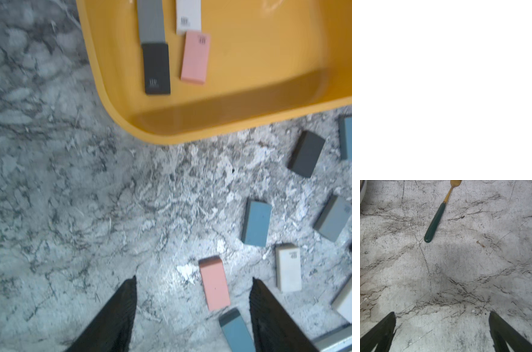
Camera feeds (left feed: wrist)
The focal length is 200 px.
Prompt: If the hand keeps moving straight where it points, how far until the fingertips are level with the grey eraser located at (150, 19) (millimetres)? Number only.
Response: 174

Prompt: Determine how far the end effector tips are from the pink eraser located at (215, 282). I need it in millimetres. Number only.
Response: 129

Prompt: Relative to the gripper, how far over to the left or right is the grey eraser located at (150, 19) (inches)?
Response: left 1.5

